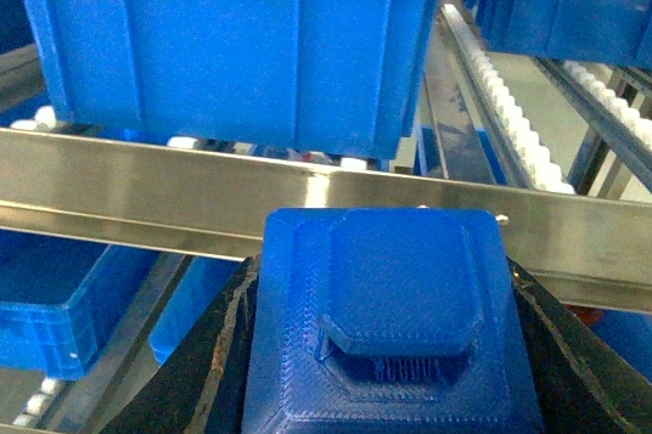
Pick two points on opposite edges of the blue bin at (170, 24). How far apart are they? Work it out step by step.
Actual span ≈ 31.4 cm
Edges: (29, 14), (427, 44)
Span in the image = sqrt((427 - 29)^2 + (44 - 14)^2) = 399 px
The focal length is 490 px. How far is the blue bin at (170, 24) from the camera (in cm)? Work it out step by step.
Depth = focal length * actual span / span in the image = 490 * 31.4 / 399 = 38.6 cm
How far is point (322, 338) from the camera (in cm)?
7.0
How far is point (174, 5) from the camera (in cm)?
37.1
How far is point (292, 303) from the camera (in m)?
0.076
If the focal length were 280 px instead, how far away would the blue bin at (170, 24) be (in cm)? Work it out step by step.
Depth = focal length * actual span / span in the image = 280 * 31.4 / 399 = 22.0 cm
